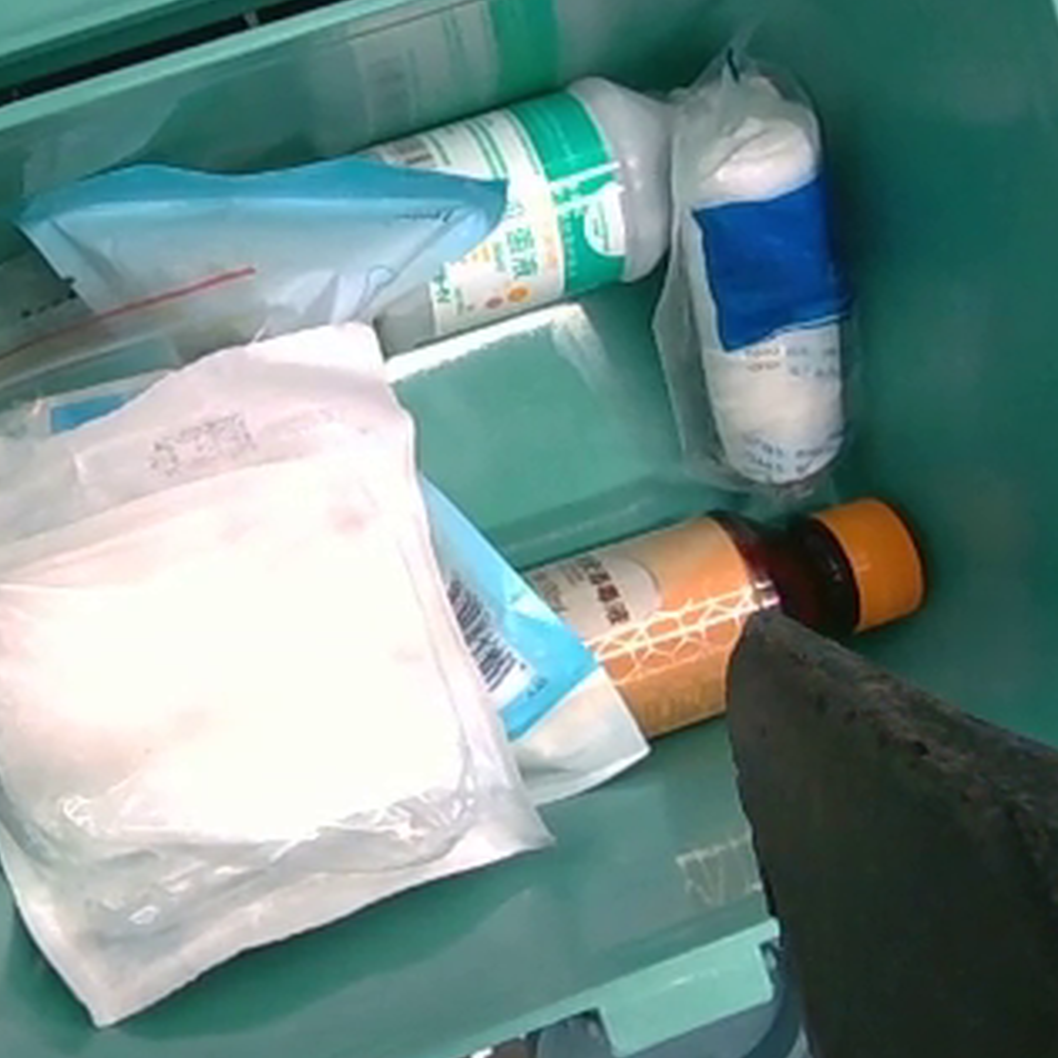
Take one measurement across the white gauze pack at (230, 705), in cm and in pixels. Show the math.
Physical size ≈ 10.0 cm
Opposite edges: (118, 411), (315, 929)
Size in pixels = √((315 − 118)² + (929 − 411)²) = 554 px
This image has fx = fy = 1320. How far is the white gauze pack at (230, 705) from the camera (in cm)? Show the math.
Depth = focal length × physical size ÷ size in pixels = 1320 × 10.0 ÷ 554 = 23.8 cm
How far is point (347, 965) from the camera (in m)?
0.24
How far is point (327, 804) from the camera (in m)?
0.23
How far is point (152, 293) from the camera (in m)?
0.24
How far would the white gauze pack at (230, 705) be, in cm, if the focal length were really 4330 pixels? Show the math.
Depth = focal length × physical size ÷ size in pixels = 4330 × 10.0 ÷ 554 = 78.2 cm
